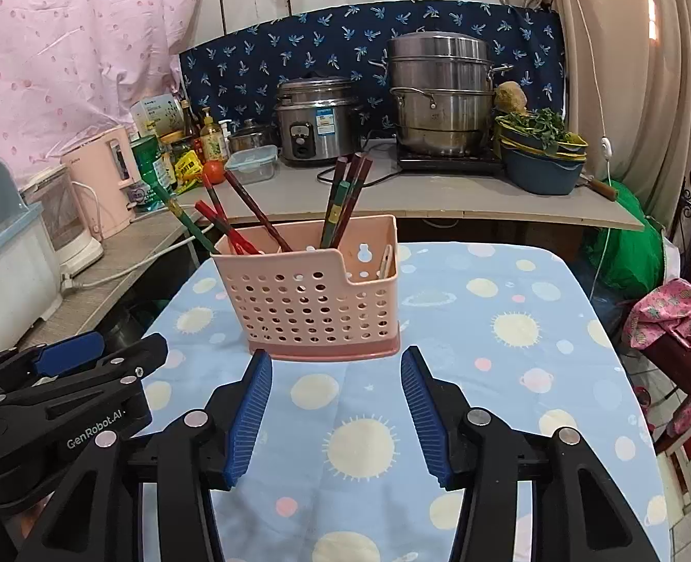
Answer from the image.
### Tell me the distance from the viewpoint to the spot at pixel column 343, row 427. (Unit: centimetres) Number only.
28.8

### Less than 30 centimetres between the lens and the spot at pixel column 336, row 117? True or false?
False.

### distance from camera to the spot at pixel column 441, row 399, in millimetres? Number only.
85

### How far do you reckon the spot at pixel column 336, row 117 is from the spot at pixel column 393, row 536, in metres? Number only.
0.892

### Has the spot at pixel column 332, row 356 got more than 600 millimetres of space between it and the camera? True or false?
False.

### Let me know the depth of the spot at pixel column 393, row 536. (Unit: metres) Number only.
0.194

